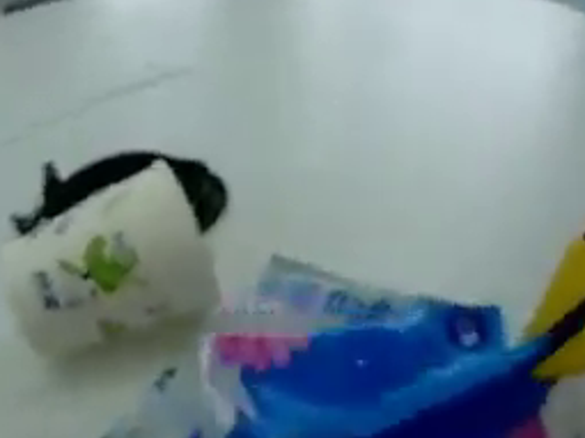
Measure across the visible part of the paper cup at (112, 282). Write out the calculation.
Real span ≈ 5.5 cm
Opposite edges: (76, 210), (136, 329)
Apparent span = √((136 - 76)² + (329 - 210)²) = 133 px
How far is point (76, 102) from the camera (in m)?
0.429
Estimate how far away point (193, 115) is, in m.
0.399
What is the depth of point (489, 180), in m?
0.336
